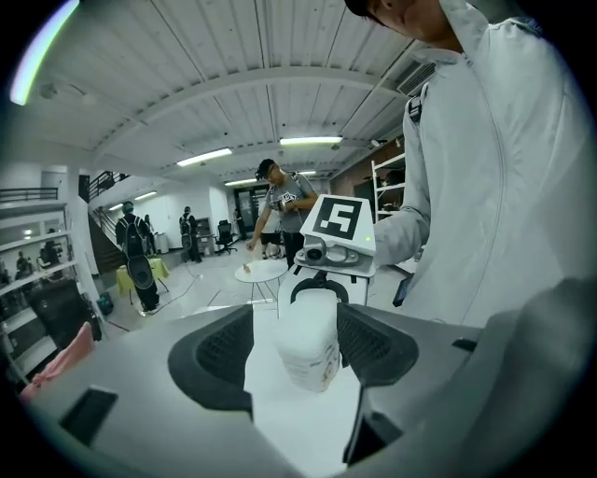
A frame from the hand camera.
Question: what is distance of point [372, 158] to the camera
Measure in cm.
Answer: 350.4 cm.

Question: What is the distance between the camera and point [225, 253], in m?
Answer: 4.634 m.

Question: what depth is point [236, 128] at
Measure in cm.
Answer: 234.1 cm.

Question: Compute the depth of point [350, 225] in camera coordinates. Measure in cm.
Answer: 16.0 cm.

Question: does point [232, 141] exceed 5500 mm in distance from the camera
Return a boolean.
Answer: False

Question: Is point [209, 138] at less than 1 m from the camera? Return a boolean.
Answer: False

